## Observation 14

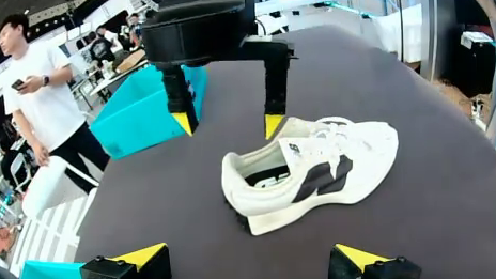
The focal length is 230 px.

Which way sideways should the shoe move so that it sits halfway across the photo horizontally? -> left
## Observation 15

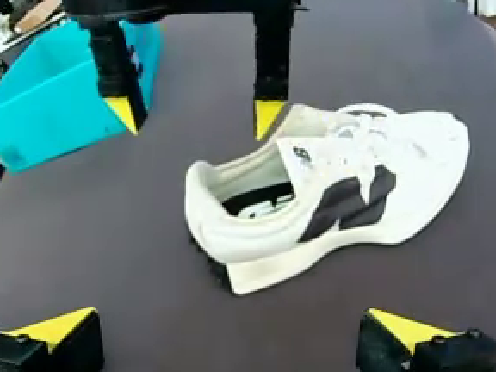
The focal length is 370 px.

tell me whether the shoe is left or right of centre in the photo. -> right
